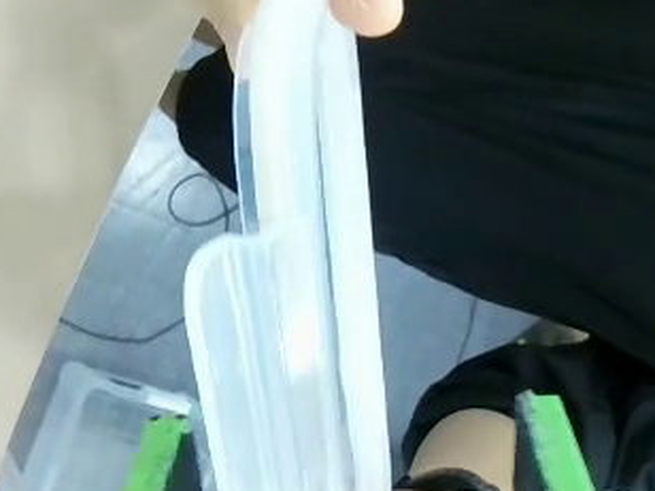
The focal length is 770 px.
Operator: Tell me the distance from the viewpoint to the spot at pixel (171, 279). Measure in centimeters. Just the number.
Robot: 161.4
Operator: Q: distance between the spot at pixel (439, 315) and the spot at pixel (171, 279)? Measure in centimeters. Just the number.
Robot: 77.4
Operator: I'd like to know the distance between the spot at pixel (58, 130) and the spot at pixel (45, 421). Measure in centimeters. Just the number.
Robot: 115.6
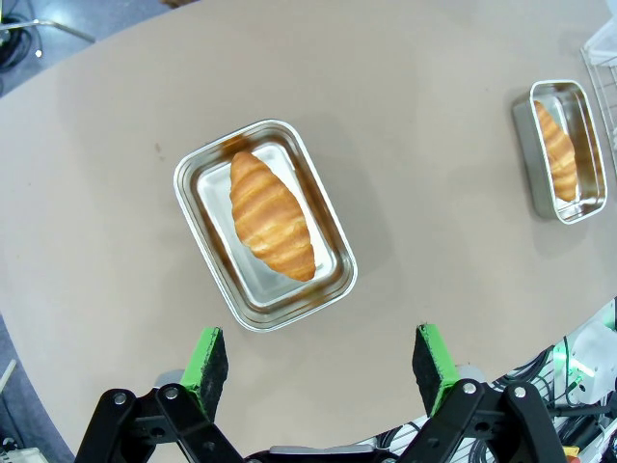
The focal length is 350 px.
Operator: Tell me the distance from the viewpoint to the golden croissant at (271, 214). Measure in centimeters. Just the number.
Robot: 32.8
Operator: Q: distance between the spot at pixel (332, 221) and the golden croissant at (271, 214)? Measure in centimeters. Just the number.
Robot: 6.9
Operator: I'd like to know the distance between the spot at pixel (339, 354) and the spot at pixel (142, 64). Measure in centimeters. Just the number.
Robot: 41.3
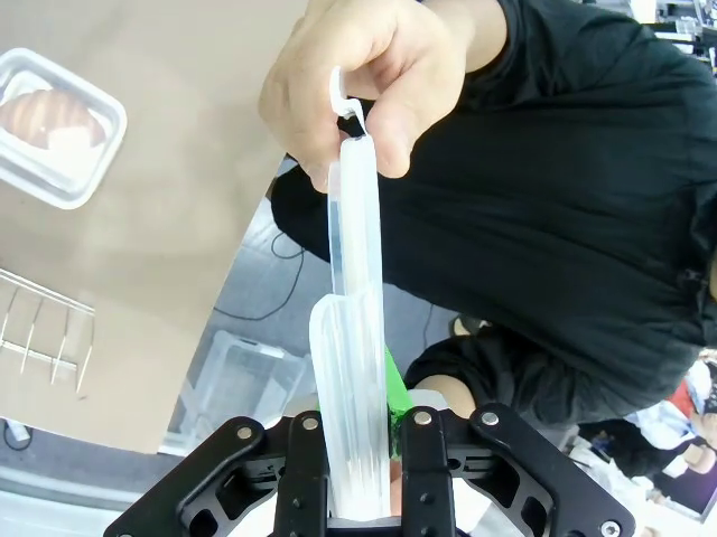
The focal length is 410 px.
Operator: Tell me the distance from the viewpoint to the spot at pixel (81, 25). Measure in centimeters. Just the number.
Robot: 34.1
Operator: Q: distance between the spot at pixel (81, 25) and the spot at pixel (91, 347)? Measure in centimeters. Just the number.
Robot: 42.0
Operator: I'd like to know the distance between the spot at pixel (16, 364) and the spot at pixel (666, 76). Measure in centimeters. Just the number.
Robot: 85.5
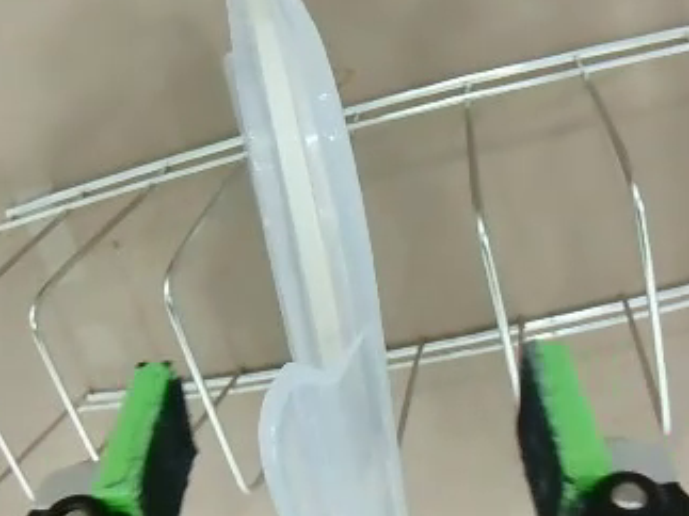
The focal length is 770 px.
Operator: Tell me the distance from the viewpoint to the rack at (513, 79). Measure in centimeters. Just the number.
Robot: 24.2
Operator: Q: distance between the spot at pixel (227, 305) and the rack at (513, 79)? Measure in centimeters. Just the number.
Robot: 13.6
Operator: I'd like to know the distance between the spot at pixel (536, 26) and the lid at (291, 150). Measure in centimeters. Just the number.
Robot: 16.3
